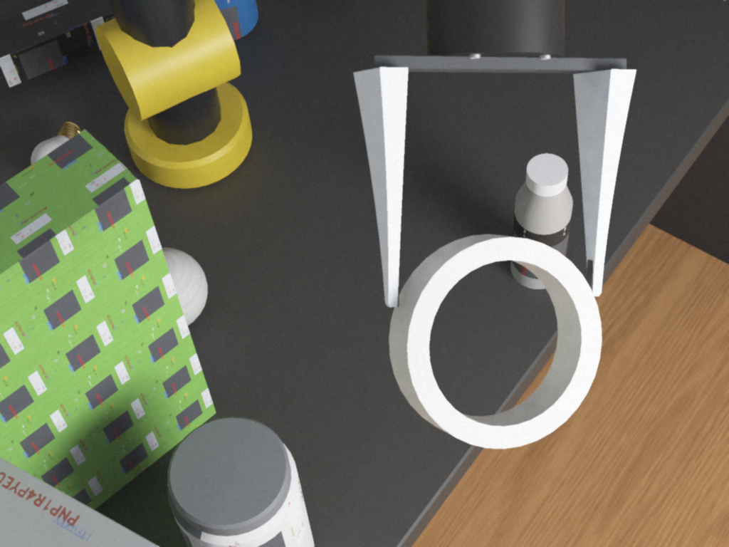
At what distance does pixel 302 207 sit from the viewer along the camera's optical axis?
1.087 meters

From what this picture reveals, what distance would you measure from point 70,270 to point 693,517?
1.052 metres

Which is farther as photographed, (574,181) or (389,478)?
(574,181)

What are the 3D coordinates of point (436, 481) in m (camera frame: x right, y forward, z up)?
(0.053, 0.942, -0.153)

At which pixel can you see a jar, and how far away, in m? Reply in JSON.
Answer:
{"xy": [237, 488], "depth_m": 0.787}

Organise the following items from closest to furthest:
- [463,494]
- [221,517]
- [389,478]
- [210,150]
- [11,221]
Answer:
[11,221], [221,517], [389,478], [210,150], [463,494]

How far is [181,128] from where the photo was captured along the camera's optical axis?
1.069 metres

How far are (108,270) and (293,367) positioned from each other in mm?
262

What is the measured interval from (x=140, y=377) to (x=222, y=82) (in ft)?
0.933

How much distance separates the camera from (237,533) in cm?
78.1

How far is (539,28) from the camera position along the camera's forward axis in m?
0.548

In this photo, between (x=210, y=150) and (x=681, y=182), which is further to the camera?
(x=681, y=182)

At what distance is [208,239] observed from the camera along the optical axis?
1074 millimetres

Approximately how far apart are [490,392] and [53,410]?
0.336 meters

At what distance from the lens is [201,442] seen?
805mm

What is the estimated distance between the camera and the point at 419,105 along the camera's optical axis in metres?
1.143

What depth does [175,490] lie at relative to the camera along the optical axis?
2.586 feet

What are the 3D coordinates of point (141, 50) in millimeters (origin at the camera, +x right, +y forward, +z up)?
(-174, 992, 174)
